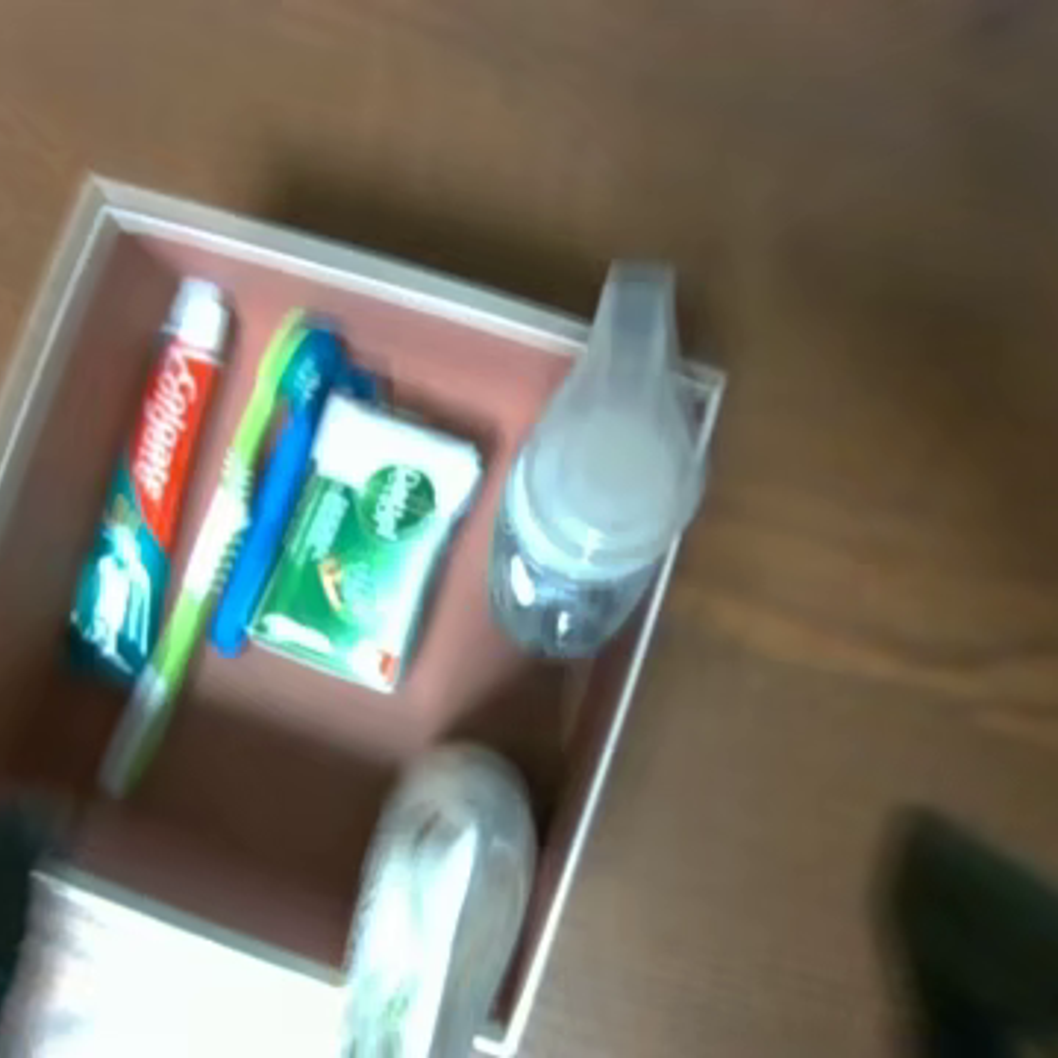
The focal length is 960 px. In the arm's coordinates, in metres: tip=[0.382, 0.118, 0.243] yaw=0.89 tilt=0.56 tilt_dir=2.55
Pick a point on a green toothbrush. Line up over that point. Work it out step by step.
Green toothbrush: pixel (224, 524)
Going straight down, the gripper lands at: (501, 713)
Offset right in the image ≈ -0.100 m
Offset up in the image ≈ 0.067 m
Image right, in the arm's axes = (cos(yaw), sin(yaw)) = (cos(0.89), sin(0.89)) = (0.629, 0.777)
Image up, in the arm's axes = (-sin(yaw), cos(yaw)) = (-0.777, 0.629)
Move = offset right · image right + offset up · image up = -0.100 · (0.629, 0.777) + 0.067 · (-0.777, 0.629) = (-0.115, -0.036) m
Goal = tip + move = (0.382, 0.118) + (-0.115, -0.036) = (0.267, 0.082) m
Length of the move = √((-0.115)² + (-0.036)²) = 0.121 m
Lined up already (within 0.02 m)? 0.121 ≥ 0.02, so no
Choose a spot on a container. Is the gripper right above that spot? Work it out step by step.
Container: pixel (213, 868)
Going straight down, the gripper lands at: (501, 713)
Offset right in the image ≈ -0.096 m
Offset up in the image ≈ -0.051 m
Image right, in the arm's axes = (cos(yaw), sin(yaw)) = (cos(0.89), sin(0.89)) = (0.629, 0.777)
Image up, in the arm's axes = (-sin(yaw), cos(yaw)) = (-0.777, 0.629)
Move = offset right · image right + offset up · image up = -0.096 · (0.629, 0.777) + (-0.051) · (-0.777, 0.629) = (-0.021, -0.107) m
Goal = tip + move = (0.382, 0.118) + (-0.021, -0.107) = (0.361, 0.011) m
Length of the move = √((-0.021)² + (-0.107)²) = 0.109 m
Lined up (within 0.02 m)? 0.109 ≥ 0.02, so no
